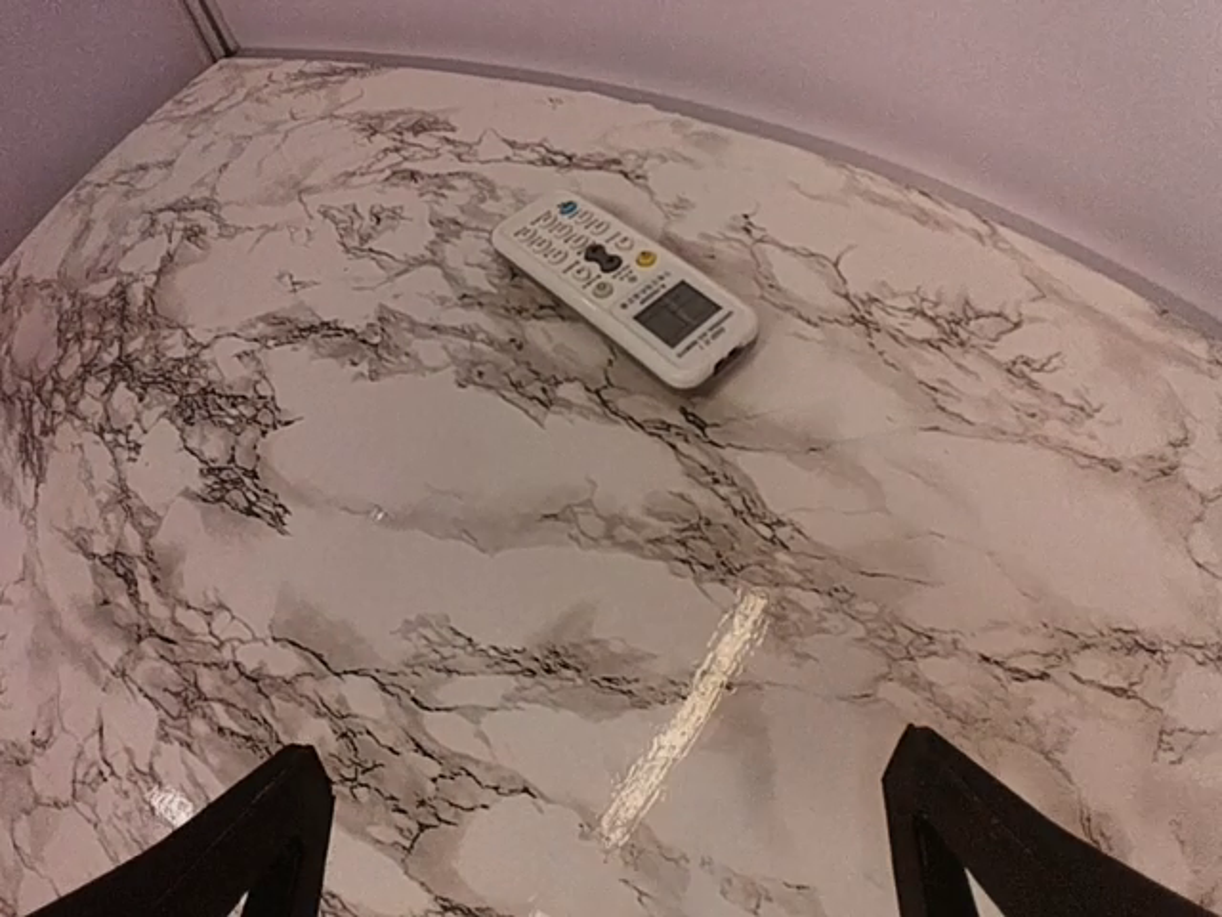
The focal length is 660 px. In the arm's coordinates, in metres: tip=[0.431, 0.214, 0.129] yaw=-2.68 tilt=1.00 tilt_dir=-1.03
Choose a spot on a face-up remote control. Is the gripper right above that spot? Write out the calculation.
Face-up remote control: pixel (631, 287)
Where the gripper would land: (647, 792)
Offset right in the picture ≈ 0.003 m
Offset up in the picture ≈ 0.192 m
Picture right, in the arm's axes = (cos(yaw), sin(yaw)) = (cos(-2.68), sin(-2.68)) = (-0.895, -0.445)
Picture up, in the arm's axes = (-sin(yaw), cos(yaw)) = (0.445, -0.895)
Move = offset right * picture right + offset up * picture up = 0.003 * (-0.895, -0.445) + 0.192 * (0.445, -0.895) = (0.083, -0.173) m
Goal = tip + move = (0.431, 0.214) + (0.083, -0.173) = (0.514, 0.041) m
Distance to move = sqrt(0.083^2 + (-0.173)^2) = 0.192 m
Lined up (within 0.02 m)? 0.192 >= 0.02, so no
